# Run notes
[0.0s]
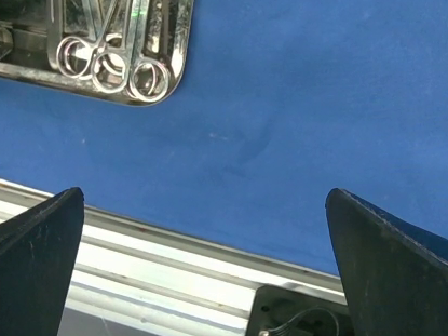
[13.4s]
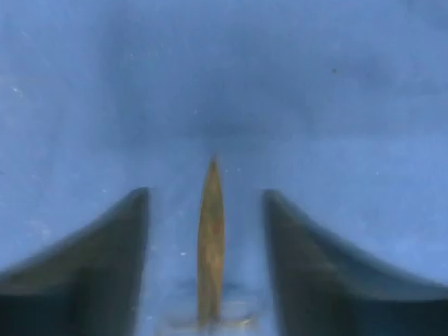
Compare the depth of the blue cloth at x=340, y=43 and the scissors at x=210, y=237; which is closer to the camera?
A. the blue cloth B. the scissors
A
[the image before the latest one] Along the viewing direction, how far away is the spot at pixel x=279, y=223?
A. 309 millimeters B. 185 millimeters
A
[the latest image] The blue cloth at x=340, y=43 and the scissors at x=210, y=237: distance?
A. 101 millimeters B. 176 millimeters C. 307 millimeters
A
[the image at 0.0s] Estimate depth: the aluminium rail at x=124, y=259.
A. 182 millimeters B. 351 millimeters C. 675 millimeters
B
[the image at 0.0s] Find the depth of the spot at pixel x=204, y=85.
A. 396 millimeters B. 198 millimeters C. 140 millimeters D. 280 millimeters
D
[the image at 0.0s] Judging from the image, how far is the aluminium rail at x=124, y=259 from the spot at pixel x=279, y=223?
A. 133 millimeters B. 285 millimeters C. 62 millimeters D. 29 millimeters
A
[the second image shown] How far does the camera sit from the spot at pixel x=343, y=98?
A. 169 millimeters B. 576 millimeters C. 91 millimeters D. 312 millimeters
A
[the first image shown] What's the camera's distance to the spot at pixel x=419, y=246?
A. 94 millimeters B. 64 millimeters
A
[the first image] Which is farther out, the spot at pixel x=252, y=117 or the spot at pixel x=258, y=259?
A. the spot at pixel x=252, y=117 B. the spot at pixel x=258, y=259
B
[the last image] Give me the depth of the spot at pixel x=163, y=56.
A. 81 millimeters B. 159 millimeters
B
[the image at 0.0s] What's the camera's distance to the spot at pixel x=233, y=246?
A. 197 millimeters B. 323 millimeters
B
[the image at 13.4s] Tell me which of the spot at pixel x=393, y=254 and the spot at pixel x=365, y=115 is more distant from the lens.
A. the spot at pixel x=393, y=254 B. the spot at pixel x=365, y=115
A
